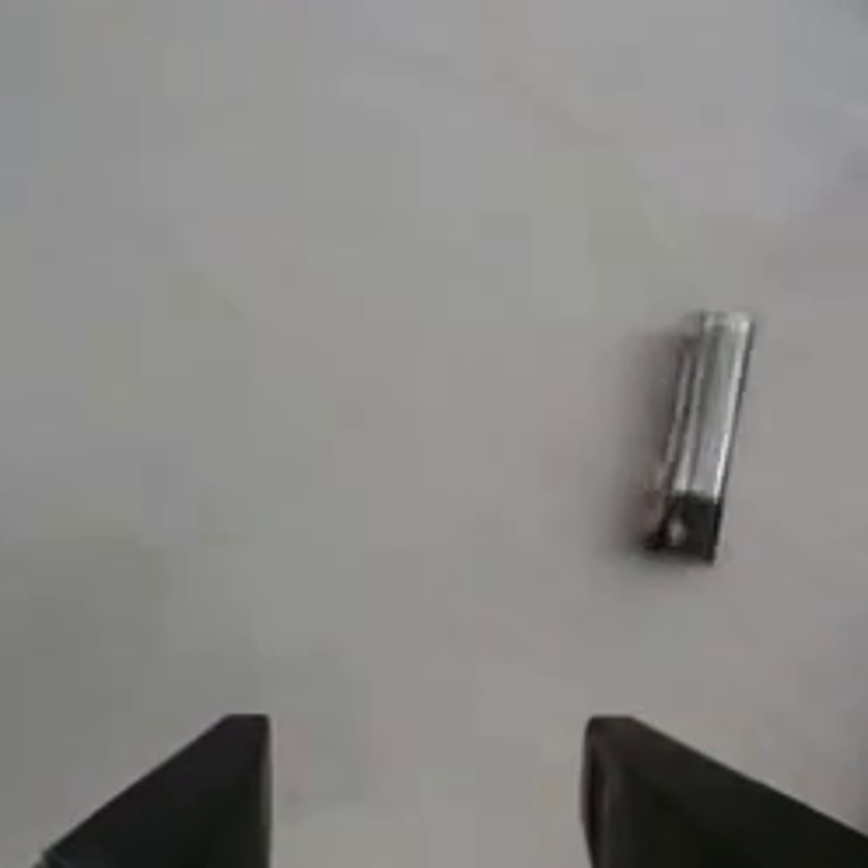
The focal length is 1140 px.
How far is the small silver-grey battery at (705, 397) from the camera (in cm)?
24.1
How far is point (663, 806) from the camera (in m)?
0.083
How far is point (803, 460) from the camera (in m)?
0.240
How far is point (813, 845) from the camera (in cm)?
7.5
